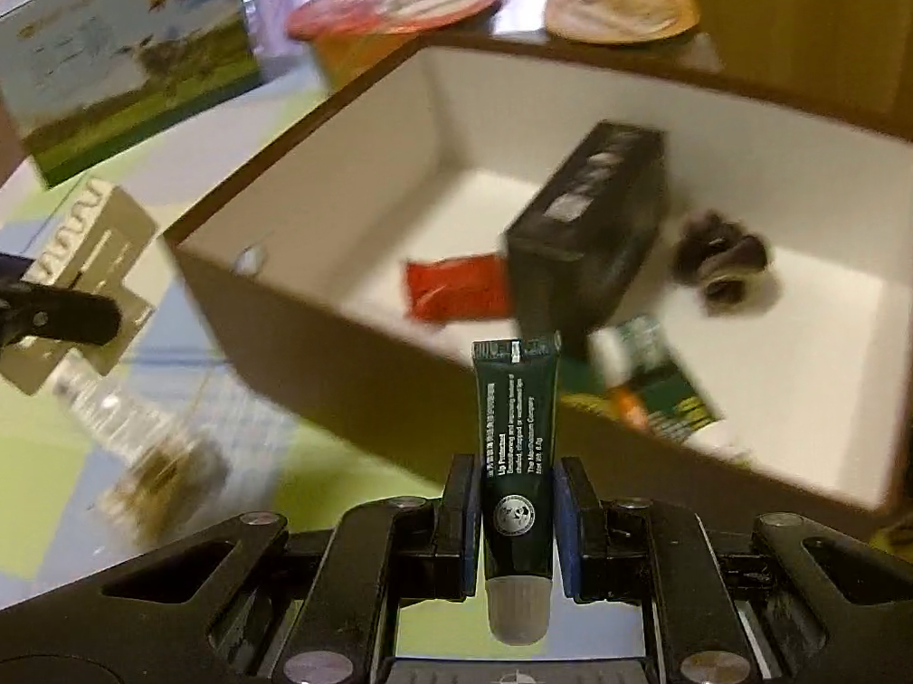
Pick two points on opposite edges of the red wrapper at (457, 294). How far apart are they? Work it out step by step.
True span ≈ 3.6 cm
Edge pixels: (454, 258), (460, 319)
Apparent span = √((460 - 454)² + (319 - 258)²) = 61 px
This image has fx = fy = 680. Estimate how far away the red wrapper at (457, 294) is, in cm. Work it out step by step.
Distance from the camera = focal length · true span / apparent span = 680 · 3.6 / 61 = 40.1 cm
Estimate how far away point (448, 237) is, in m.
0.459
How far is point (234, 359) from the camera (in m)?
0.359
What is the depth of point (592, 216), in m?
0.336
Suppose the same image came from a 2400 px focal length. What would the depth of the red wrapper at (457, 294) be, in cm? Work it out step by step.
Distance from the camera = focal length · true span / apparent span = 2400 · 3.6 / 61 = 141.6 cm
